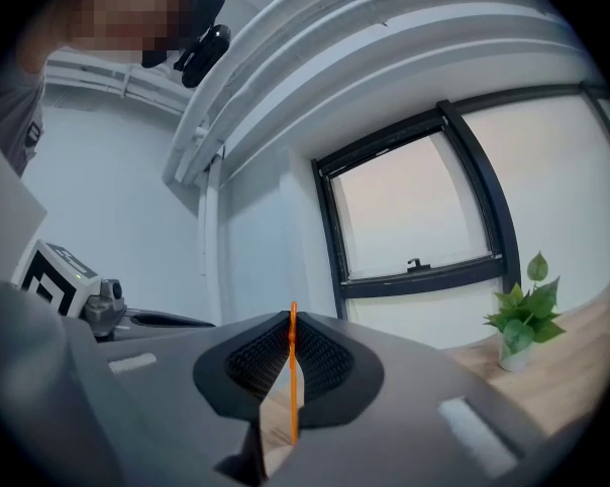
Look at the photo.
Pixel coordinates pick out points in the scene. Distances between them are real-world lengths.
Between the spot at pixel (376, 221) and the spot at pixel (377, 109), the distance is 60.0 cm.
The distance from the spot at pixel (206, 253) to the spot at pixel (232, 124) is 83.7 cm.
The spot at pixel (206, 253) has a depth from the camera of 90.9 cm.
